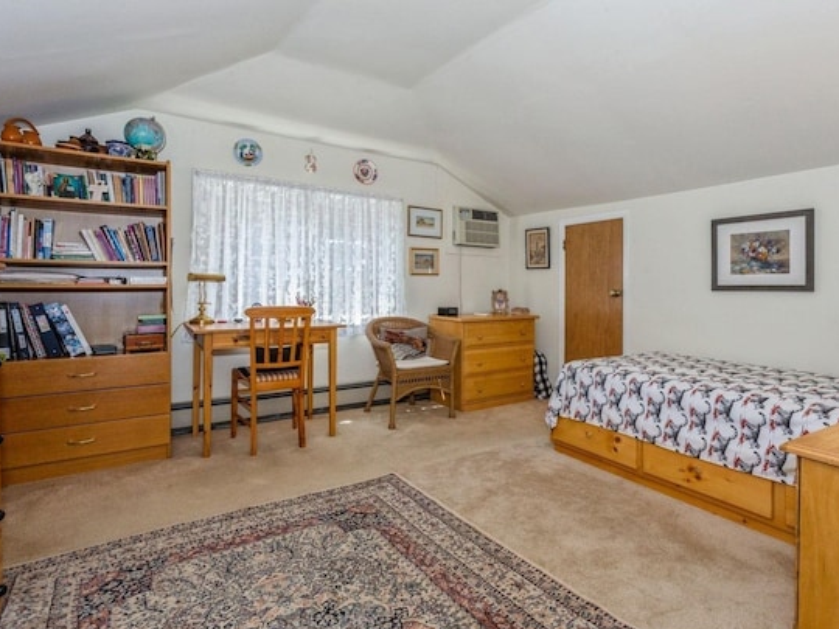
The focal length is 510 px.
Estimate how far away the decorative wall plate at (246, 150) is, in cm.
402.7
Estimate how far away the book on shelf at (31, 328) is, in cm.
289.5
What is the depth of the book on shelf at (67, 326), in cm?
298.4
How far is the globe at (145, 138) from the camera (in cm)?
334.2
